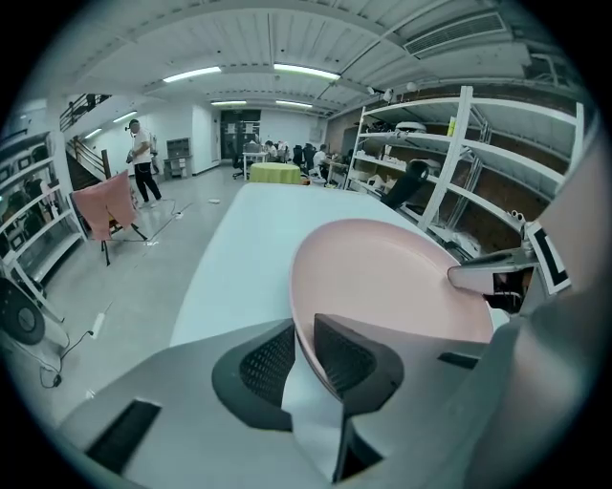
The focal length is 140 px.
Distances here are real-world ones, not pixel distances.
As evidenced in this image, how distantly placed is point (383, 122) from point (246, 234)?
2.92 meters

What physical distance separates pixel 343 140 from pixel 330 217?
166.41 inches

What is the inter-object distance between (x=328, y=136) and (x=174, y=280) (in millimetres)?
6816

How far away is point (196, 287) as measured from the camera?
0.17 meters

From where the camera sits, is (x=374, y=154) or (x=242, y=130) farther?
(x=242, y=130)

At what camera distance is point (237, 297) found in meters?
0.17

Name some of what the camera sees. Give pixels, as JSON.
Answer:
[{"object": "plate", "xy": [392, 278]}]

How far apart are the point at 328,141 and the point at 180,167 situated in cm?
562.1

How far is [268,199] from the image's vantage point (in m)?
0.45

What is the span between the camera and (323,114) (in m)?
4.59

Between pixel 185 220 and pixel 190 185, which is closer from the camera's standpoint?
pixel 185 220

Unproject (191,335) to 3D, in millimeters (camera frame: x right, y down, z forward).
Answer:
(-122, 99, 116)

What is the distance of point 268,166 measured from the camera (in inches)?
61.73

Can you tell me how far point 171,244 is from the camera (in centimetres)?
132.5

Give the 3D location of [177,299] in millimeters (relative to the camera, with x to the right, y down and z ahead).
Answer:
(-998, 433, 873)

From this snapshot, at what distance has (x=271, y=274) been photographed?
20.6 cm

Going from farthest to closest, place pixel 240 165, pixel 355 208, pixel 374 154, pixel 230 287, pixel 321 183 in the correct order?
pixel 240 165
pixel 374 154
pixel 321 183
pixel 355 208
pixel 230 287

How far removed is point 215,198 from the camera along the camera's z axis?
252.1cm
